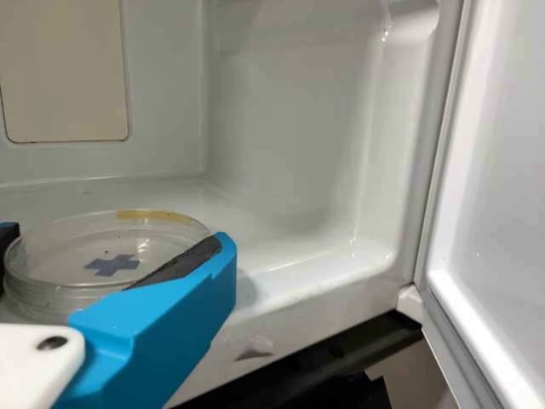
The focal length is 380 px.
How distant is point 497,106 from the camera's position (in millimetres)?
173

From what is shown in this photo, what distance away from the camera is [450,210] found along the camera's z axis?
0.681 ft

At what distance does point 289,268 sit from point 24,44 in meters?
0.306

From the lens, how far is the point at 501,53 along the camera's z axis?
0.563 feet

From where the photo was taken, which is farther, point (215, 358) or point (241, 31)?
point (241, 31)

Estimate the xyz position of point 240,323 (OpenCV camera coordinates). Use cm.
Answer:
(-1.4, 5.3, 17.0)

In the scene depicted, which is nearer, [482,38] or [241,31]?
[482,38]

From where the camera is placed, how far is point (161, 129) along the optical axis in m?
0.414

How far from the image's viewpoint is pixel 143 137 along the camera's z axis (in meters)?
0.407

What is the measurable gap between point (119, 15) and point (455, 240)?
348mm

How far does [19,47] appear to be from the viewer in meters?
0.328

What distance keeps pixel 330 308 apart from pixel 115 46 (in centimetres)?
32.0

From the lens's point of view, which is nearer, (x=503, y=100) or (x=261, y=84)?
(x=503, y=100)

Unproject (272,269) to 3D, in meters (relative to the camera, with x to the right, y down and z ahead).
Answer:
(0.000, 0.036, 0.210)

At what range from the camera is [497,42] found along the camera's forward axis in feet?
0.574

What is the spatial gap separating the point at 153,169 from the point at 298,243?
0.762ft

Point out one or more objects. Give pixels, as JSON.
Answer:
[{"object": "open incubator", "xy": [289, 119]}, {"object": "petri dish", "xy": [64, 285]}]

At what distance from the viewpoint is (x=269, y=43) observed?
0.338 metres
